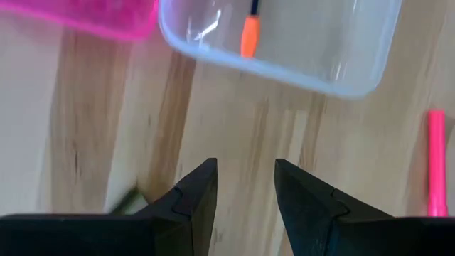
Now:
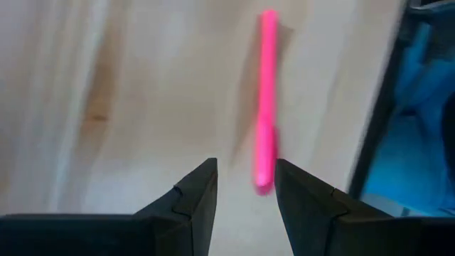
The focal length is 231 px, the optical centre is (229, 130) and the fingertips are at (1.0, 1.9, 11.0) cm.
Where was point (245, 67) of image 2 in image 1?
[413, 160]
